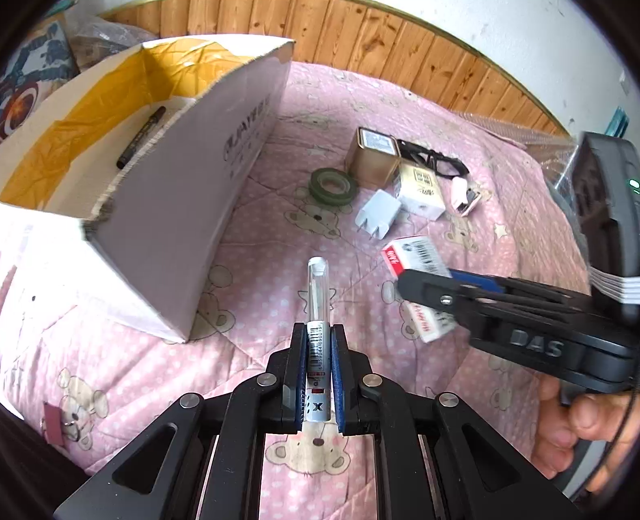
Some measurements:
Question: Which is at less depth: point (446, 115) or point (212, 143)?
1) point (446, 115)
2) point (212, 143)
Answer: 2)

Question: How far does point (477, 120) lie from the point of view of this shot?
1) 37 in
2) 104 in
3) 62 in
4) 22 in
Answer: 4)

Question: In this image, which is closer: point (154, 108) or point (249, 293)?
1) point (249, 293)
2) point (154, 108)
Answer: 1)

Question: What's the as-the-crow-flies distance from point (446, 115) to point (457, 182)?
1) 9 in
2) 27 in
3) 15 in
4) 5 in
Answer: 3)

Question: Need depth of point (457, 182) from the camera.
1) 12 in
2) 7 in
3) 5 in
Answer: 1)

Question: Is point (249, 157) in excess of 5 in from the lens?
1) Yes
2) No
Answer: 1)

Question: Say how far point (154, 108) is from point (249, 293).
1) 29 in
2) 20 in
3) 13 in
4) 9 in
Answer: 3)

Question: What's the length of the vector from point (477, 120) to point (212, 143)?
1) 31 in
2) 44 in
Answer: 1)

